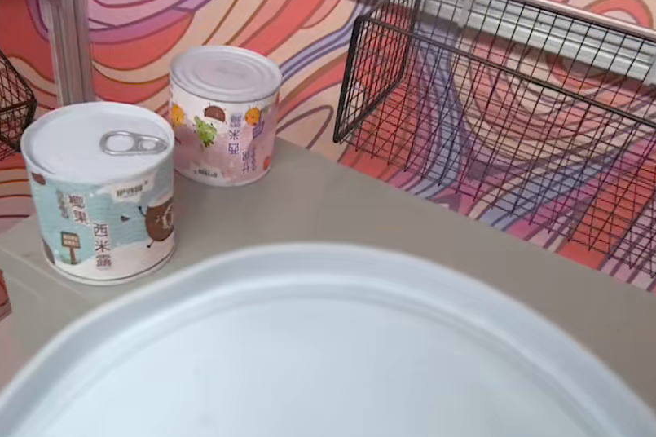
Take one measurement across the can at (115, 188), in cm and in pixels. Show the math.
True size ≈ 6.9 cm
Edges: (35, 207), (173, 175)
Size in pixels = √((173 - 35)² + (207 - 175)²) = 142 px
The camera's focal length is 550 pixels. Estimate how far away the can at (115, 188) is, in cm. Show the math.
Distance from the camera = focal length · true size / size in pixels = 550 · 6.9 / 142 = 26.7 cm
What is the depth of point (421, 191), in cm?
60.7
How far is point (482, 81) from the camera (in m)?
0.525
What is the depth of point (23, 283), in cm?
31.6
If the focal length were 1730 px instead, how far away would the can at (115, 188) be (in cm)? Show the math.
Distance from the camera = focal length · true size / size in pixels = 1730 · 6.9 / 142 = 84.1 cm
